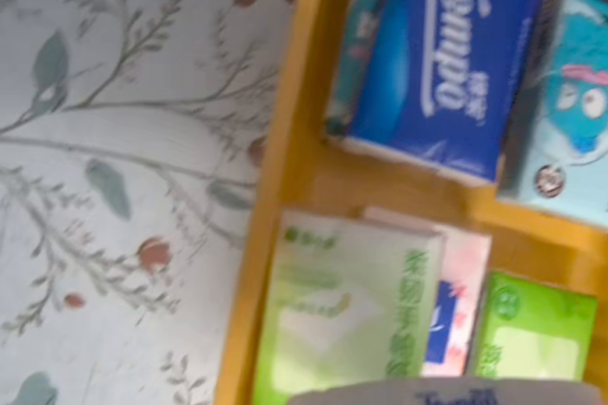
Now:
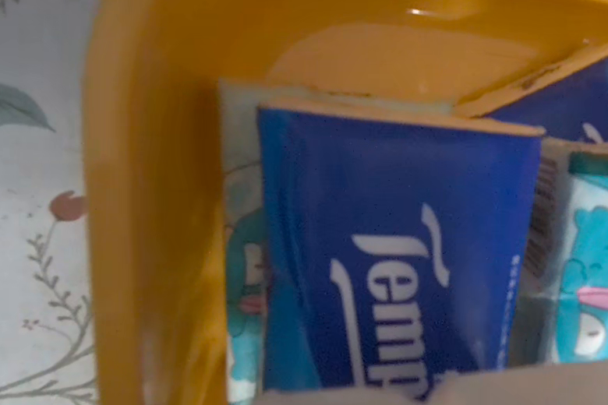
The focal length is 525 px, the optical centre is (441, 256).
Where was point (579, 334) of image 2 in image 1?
[560, 95]
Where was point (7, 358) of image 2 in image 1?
[178, 83]
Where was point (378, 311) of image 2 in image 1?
[448, 5]
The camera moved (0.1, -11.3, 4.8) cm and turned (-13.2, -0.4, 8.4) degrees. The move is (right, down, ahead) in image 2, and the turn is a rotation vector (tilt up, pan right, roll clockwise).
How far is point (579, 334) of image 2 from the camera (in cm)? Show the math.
Same point in image 1: (560, 95)
Lens distortion: small, but non-square pixels can throw off triangulation
Estimated depth ≈ 11.2 cm
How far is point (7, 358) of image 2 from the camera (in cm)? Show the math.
Same point in image 1: (178, 83)
Lens distortion: small, but non-square pixels can throw off triangulation
Estimated depth ≈ 13.1 cm
